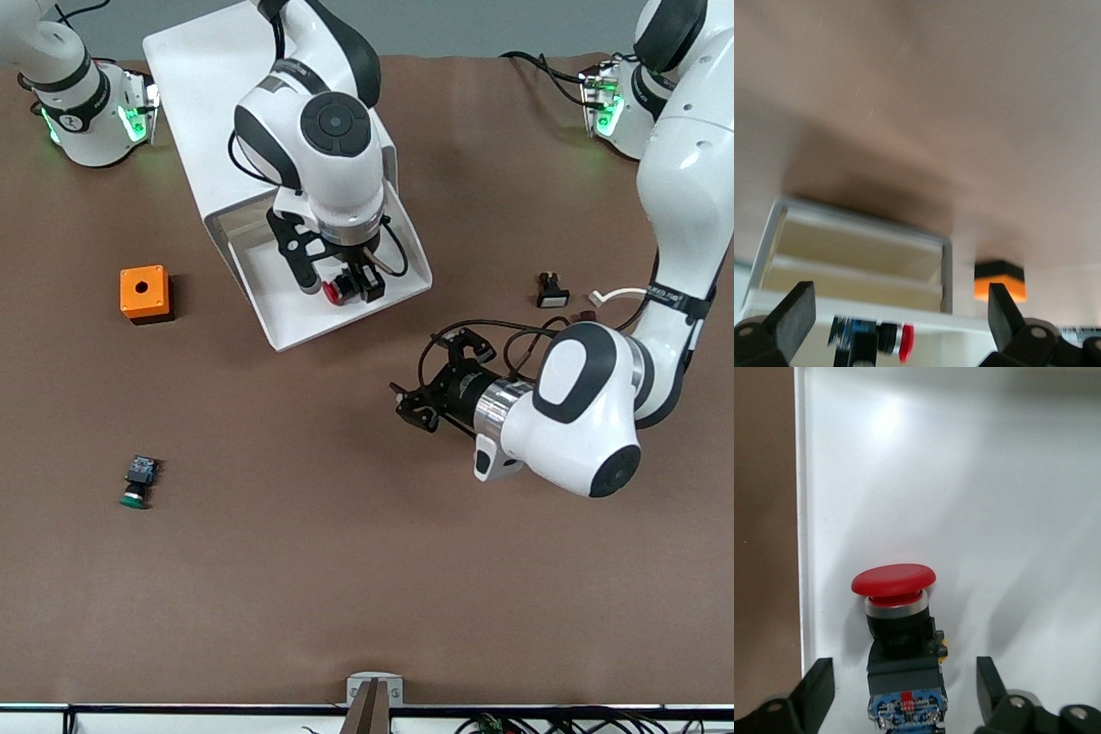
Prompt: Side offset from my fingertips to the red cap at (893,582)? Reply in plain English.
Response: It's 0.009 m to the left.

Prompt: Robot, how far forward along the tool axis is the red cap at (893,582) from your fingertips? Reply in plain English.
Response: It's 0.046 m.

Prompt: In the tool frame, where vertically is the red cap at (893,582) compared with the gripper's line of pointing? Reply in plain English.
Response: Roughly 0.037 m up.

